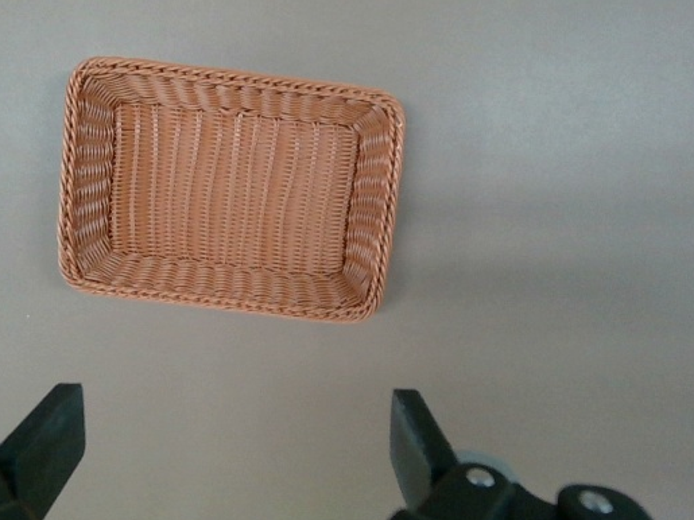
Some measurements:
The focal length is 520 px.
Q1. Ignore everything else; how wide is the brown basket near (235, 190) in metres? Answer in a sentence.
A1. The span of the brown basket near (235, 190) from edge to edge is 0.242 m.

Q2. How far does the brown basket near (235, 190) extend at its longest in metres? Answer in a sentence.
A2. Lengthwise, the brown basket near (235, 190) comes in at around 0.343 m.

